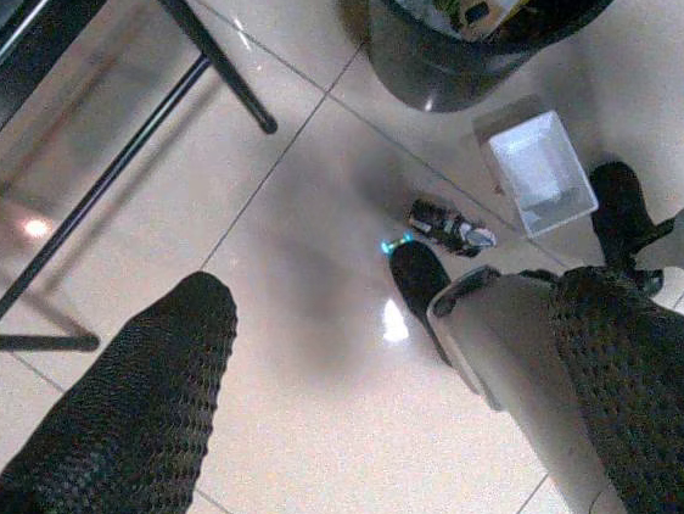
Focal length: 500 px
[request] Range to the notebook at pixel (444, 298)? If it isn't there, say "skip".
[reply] skip
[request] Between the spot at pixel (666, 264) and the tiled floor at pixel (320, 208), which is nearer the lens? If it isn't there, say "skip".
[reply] the spot at pixel (666, 264)
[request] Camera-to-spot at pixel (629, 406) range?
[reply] about 75 millimetres
